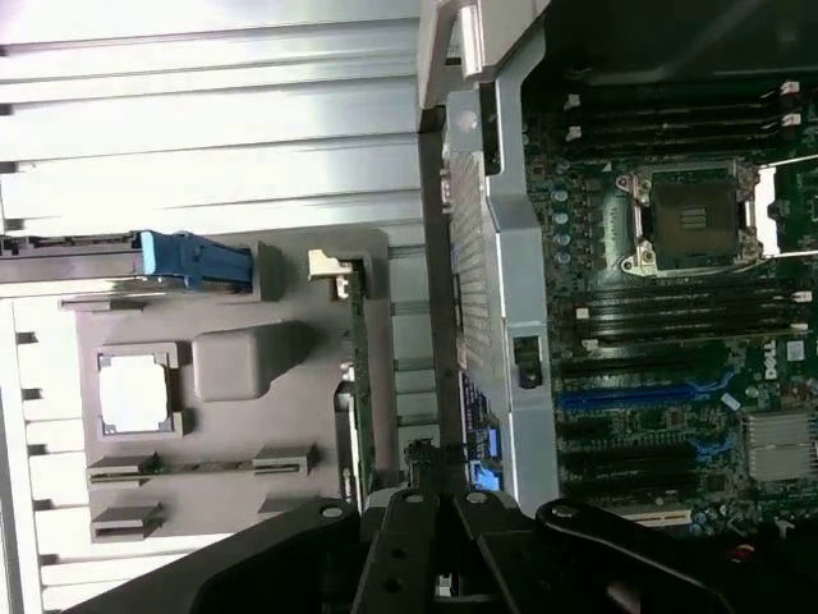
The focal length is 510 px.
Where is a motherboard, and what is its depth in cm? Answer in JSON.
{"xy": [674, 192], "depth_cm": 33.1}
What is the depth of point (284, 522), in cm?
9.6
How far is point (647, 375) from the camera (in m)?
0.34
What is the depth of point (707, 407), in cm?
33.8
